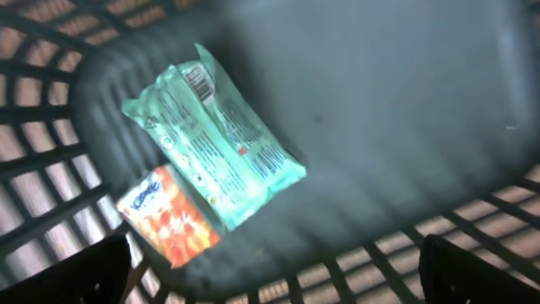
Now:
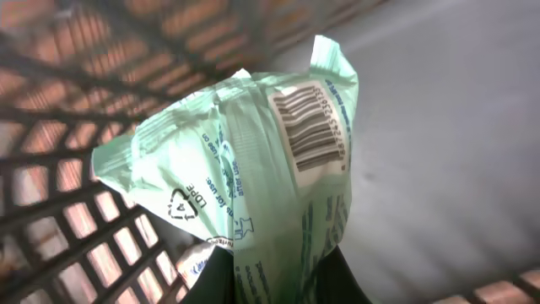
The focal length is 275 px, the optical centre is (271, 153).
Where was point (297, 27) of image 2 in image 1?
out of view
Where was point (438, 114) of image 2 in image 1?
[386, 59]
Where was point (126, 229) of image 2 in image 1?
[61, 165]
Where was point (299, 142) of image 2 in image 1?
moved
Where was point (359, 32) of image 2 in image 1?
out of view
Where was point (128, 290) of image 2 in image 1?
[62, 225]
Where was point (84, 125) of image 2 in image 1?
[4, 29]
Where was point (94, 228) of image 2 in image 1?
[21, 155]
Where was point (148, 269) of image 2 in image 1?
[87, 210]
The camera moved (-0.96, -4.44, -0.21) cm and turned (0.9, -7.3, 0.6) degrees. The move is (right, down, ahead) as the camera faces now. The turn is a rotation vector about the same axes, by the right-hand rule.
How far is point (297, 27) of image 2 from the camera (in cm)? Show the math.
Match in image 1: out of view, so can't triangulate
Depth ≈ 16.2 cm
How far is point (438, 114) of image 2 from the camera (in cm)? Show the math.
Match in image 1: (386, 59)
Lens distortion: small
With the camera's turn undone = (386, 59) rotated by (-0.9, 7.3, -0.6) degrees = (428, 56)
Disparity in y = 56 - 114 = -58 px
Pixels from centre = 56 - 153 = -97 px
Depth = (focal length × move down - pixels from centre × move ahead) / disparity = (275 × (-4.44) - (-97) × (-0.21)) / (-58) = (-1221 - 20.37) / (-58) = -1241.37 / (-58) = 21.4 cm
